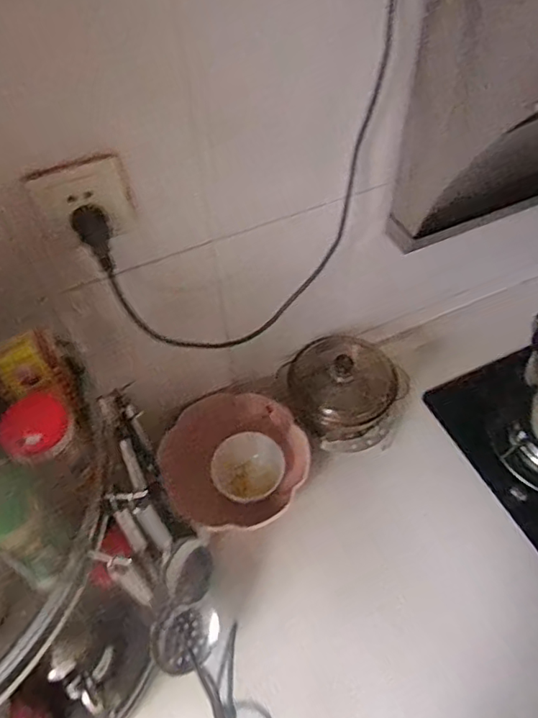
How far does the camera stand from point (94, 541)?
18.43 inches

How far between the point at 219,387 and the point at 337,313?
56.6cm

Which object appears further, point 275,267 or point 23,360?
point 275,267

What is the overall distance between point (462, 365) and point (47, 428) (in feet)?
3.010

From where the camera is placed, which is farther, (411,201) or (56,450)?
(411,201)

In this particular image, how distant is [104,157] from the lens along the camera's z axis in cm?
52.3

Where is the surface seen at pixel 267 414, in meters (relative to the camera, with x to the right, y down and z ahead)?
(-0.002, 0.090, 0.885)

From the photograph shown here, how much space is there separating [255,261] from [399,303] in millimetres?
777

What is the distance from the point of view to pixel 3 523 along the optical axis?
424 mm

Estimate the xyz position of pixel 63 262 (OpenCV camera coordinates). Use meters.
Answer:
(-0.245, -0.114, 0.656)

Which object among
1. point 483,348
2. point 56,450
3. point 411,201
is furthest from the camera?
point 483,348

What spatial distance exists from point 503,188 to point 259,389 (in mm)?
454

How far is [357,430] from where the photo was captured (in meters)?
0.863

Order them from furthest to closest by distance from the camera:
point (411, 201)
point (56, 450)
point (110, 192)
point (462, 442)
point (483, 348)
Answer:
1. point (483, 348)
2. point (462, 442)
3. point (411, 201)
4. point (110, 192)
5. point (56, 450)

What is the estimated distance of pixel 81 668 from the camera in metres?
0.647

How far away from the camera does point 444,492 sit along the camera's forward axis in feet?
2.874

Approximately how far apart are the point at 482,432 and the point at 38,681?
2.429 feet

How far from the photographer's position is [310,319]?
55.49 inches

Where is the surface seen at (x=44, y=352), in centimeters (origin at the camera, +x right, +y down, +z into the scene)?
(-19.6, -0.5, 47.9)

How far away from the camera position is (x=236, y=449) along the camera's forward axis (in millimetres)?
880

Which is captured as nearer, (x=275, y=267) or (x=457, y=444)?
(x=275, y=267)

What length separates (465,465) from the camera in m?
0.899

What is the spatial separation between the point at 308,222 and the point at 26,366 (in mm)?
368
